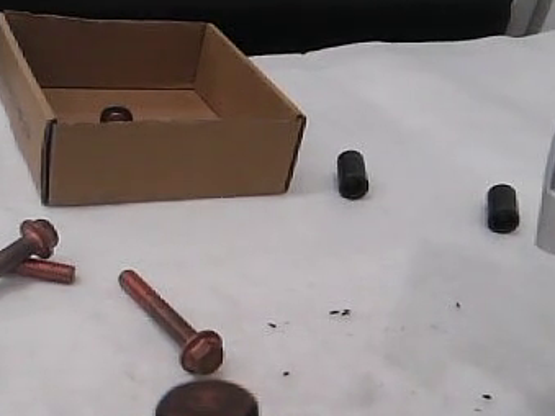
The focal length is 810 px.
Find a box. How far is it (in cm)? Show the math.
Pixel: (213, 133)
Edges: (5, 108), (297, 108)
Span in the image = 297 - 5 = 292 px
Real span ≈ 17.1 cm
Distance = focal length × real span / span in the image = 810 × 17.1 / 292 = 47.4 cm
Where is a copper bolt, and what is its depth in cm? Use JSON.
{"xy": [38, 241], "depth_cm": 36.4}
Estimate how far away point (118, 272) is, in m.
0.386
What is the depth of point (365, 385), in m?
0.347
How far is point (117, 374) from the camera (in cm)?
32.8
